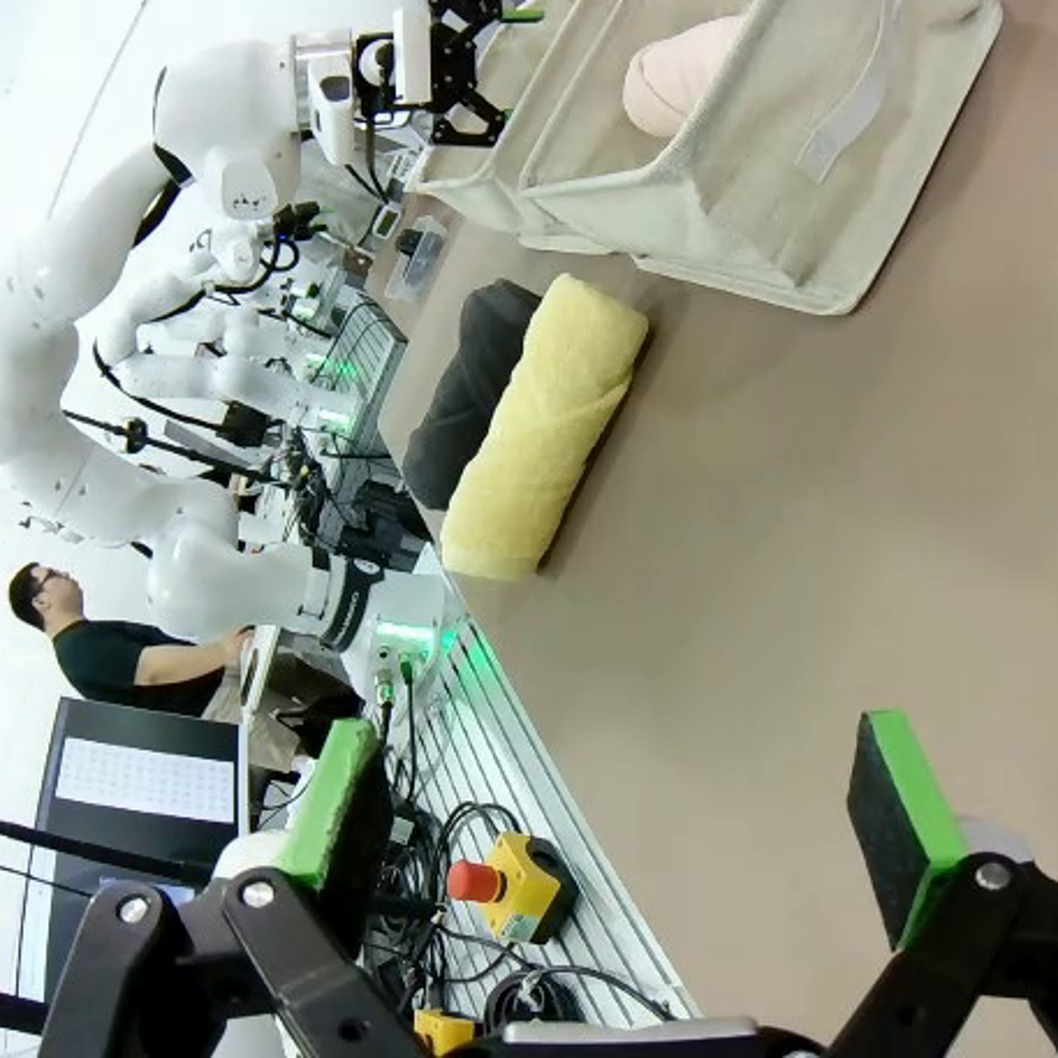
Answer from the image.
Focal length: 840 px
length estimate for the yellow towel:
211 millimeters
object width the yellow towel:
72 millimeters
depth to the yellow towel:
554 millimeters
